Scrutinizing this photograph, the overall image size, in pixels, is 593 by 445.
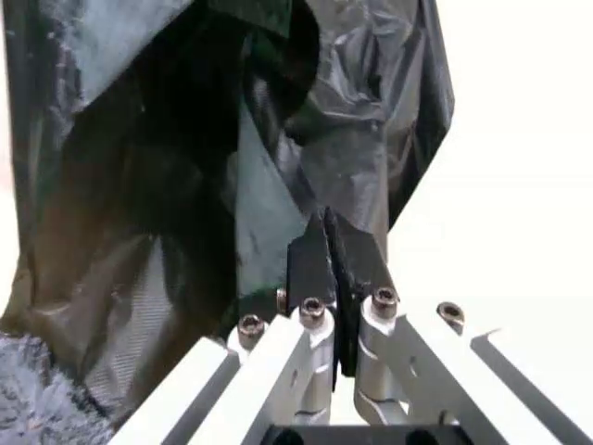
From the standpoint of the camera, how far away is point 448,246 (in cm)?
28.0

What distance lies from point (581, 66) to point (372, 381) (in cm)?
29.3

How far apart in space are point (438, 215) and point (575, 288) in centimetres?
12.7

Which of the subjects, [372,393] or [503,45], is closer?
[372,393]

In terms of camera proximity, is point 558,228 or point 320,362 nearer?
point 320,362

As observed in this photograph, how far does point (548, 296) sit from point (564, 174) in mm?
82

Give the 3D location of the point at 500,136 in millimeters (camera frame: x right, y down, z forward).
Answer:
(182, -57, 261)

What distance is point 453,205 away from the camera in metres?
0.275

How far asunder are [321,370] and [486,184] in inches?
9.91

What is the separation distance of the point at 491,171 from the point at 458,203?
0.034 m

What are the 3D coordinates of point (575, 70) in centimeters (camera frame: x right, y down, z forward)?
(23.2, -9.4, 24.5)

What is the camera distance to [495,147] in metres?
0.263

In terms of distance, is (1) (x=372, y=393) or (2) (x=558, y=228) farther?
(2) (x=558, y=228)

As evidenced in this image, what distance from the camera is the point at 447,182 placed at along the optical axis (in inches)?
10.78

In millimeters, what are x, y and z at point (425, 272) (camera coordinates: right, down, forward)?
(127, 34, 287)

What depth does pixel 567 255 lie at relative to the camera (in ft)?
0.861

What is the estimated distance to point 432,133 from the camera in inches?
9.19

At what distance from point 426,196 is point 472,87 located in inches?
3.11

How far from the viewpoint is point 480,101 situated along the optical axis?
0.261 metres

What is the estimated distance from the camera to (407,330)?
7.6 centimetres

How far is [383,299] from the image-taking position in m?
0.086
